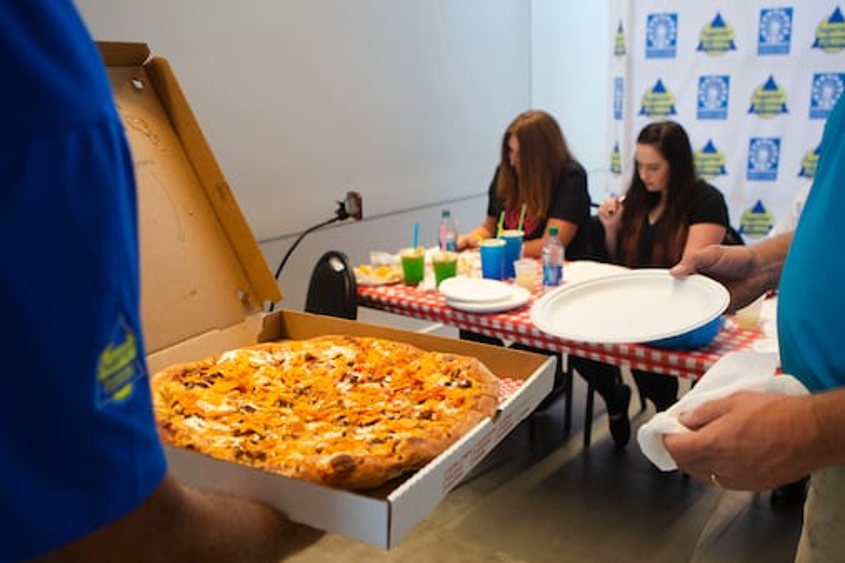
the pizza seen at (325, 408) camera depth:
39.2 in
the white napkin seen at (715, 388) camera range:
35.7 in
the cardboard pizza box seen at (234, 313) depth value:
45.6 in
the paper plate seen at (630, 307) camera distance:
55.4 in
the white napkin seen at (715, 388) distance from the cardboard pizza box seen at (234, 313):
22.1 in
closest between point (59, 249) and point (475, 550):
point (59, 249)
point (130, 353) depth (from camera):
24.0 in
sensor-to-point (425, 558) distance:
62.5 in
